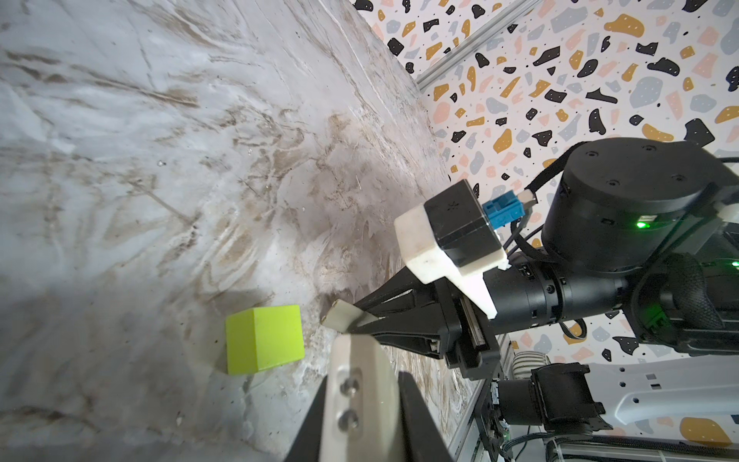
Prompt: How far does the spot at pixel 108,131 lie from the point of view of this shot? A rough figure will do. Tell me briefly.
Response: About 134 millimeters from the camera.

Prompt: Next: the spot at pixel 166,340 or the spot at pixel 291,428, which is closer to the camera? Tell me briefly.
Response: The spot at pixel 166,340 is nearer.

Prompt: Estimate the camera's range to the spot at pixel 652,200. A rough figure will do. Tell me briefly.
Response: It's 125 millimeters away.

Prompt: How far back is the spot at pixel 531,44 relative to the spot at pixel 312,41, as seen by the camera? A rough figure will do. Tell me briefly.
Response: My estimate is 342 millimeters.

